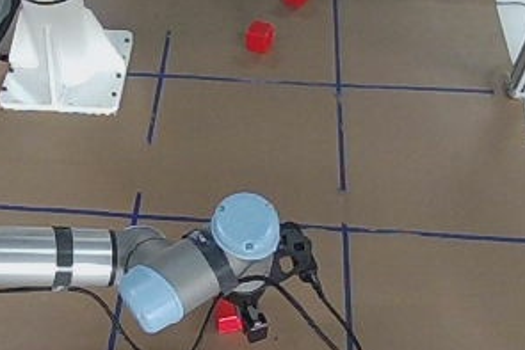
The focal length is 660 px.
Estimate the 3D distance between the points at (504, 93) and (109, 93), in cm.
86.6
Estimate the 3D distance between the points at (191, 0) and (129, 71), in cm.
30.7
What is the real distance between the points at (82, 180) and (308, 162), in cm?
45.6
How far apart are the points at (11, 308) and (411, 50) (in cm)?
106.2
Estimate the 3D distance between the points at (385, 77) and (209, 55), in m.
0.406
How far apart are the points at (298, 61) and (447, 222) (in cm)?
52.7
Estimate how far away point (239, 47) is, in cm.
154.6
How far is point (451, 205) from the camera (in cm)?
127.4
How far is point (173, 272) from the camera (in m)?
0.719
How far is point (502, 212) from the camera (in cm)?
126.6
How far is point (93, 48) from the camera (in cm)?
141.4
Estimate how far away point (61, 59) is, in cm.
137.1
